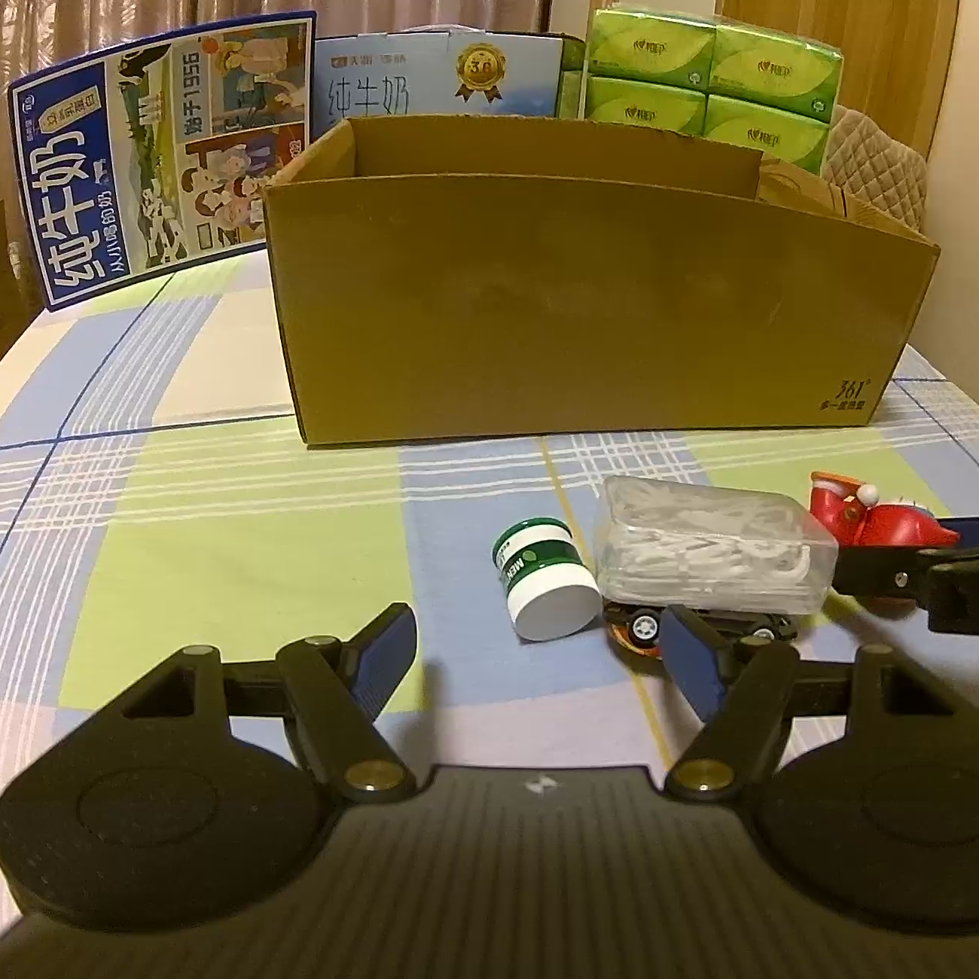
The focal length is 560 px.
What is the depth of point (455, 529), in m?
0.229
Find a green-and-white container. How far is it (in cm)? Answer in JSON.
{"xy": [552, 593], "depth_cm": 17.6}
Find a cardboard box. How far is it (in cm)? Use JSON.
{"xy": [472, 276], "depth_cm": 21.1}
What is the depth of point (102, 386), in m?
0.280
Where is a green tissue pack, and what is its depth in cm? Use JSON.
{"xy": [639, 45], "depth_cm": 44.4}
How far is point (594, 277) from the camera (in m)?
0.220
